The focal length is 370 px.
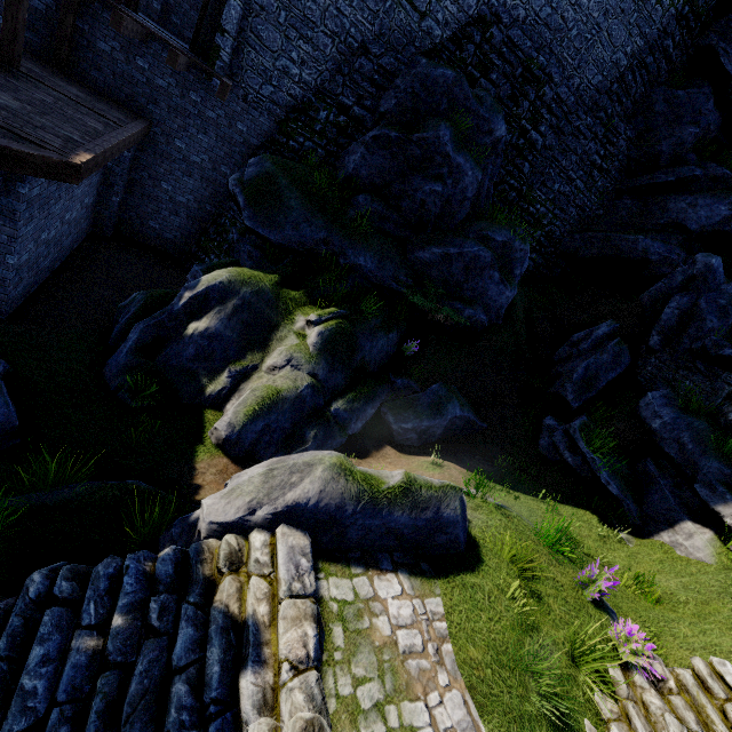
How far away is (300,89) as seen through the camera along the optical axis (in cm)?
1227

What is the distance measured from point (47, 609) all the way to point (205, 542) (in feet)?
5.26

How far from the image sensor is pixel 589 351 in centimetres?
1398

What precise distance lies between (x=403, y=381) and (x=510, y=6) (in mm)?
13218

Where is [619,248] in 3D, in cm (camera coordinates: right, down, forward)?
(1132, -524, 1636)

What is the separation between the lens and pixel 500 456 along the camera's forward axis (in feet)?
36.8

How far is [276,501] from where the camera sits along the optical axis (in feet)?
14.8

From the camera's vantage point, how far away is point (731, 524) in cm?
723

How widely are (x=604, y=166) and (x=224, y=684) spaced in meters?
21.0

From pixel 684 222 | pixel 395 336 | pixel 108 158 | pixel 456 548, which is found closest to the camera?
pixel 456 548

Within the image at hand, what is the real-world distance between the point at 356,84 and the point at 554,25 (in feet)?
24.7

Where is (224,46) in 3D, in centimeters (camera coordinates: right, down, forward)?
(-424, -960, 1099)

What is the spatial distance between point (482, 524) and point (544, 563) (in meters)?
1.18

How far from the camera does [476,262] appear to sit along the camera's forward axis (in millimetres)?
11945

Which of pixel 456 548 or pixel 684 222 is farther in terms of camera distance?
pixel 684 222

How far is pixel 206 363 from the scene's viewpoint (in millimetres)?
8469

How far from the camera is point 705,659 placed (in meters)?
5.73

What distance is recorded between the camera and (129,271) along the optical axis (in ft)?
39.0

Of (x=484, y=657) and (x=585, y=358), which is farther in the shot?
(x=585, y=358)

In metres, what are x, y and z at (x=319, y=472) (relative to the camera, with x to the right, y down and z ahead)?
(-0.58, 1.35, 4.62)

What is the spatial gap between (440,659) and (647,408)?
9779 millimetres

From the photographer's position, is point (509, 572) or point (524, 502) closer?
point (509, 572)

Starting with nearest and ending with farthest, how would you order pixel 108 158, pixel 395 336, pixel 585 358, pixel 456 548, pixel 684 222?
pixel 456 548 < pixel 108 158 < pixel 395 336 < pixel 585 358 < pixel 684 222
